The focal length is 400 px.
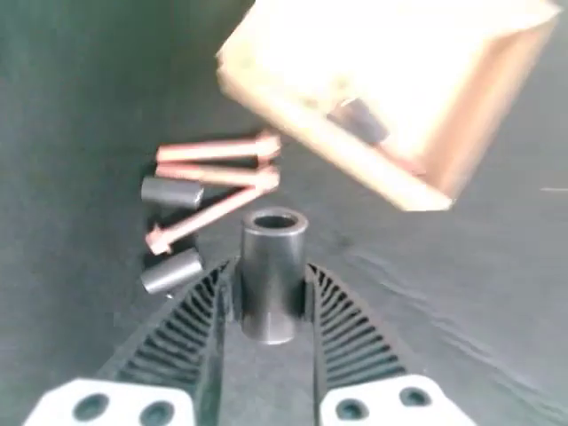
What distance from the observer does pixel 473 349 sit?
271 mm

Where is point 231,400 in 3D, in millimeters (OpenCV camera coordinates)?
(-39, 118, 252)

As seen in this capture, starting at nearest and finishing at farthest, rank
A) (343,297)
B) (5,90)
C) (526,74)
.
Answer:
1. (343,297)
2. (5,90)
3. (526,74)

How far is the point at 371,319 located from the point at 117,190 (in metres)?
0.193

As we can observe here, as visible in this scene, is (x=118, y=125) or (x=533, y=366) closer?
(x=118, y=125)

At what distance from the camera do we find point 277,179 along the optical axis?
249 mm

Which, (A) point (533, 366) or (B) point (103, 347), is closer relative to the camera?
(B) point (103, 347)

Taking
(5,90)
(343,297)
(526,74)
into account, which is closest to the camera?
(343,297)

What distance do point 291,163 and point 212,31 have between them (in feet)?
0.305

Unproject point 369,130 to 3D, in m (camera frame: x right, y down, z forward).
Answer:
(0.047, -0.051, 0.249)

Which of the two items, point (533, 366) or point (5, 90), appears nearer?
point (5, 90)

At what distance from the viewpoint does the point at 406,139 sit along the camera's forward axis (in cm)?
26.1

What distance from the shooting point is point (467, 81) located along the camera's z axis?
26.3 centimetres

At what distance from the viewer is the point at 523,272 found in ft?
0.902

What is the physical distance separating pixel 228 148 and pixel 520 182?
19.7cm

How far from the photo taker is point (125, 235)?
243 millimetres

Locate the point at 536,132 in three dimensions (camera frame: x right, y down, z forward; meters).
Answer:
(0.165, -0.055, 0.273)

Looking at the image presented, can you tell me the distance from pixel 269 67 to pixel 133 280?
155 mm

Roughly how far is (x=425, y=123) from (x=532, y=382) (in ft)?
0.632

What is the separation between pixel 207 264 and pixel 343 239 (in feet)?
0.289

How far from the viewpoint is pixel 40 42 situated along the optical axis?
9.12 inches

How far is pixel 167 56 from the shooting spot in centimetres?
24.1

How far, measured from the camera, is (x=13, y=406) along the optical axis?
0.235 m
